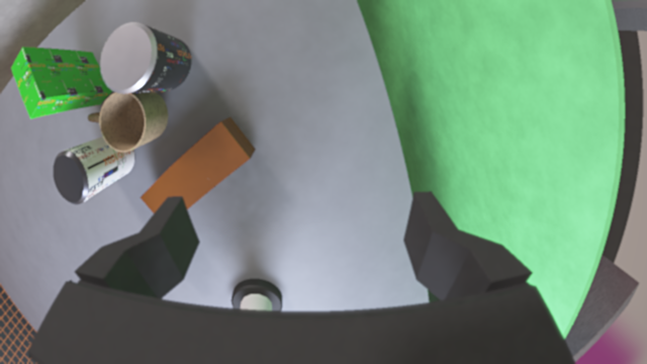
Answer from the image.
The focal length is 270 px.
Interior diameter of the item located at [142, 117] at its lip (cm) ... 7
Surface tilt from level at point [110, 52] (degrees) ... 0
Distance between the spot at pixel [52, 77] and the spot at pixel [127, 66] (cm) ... 12
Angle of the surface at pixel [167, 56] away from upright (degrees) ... 0
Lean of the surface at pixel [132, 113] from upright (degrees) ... 88
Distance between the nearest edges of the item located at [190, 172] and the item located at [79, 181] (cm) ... 5
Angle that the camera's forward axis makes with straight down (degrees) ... 21
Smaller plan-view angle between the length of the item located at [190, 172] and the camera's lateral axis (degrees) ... 35
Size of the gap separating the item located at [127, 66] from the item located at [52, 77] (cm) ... 6
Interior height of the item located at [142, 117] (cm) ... 6
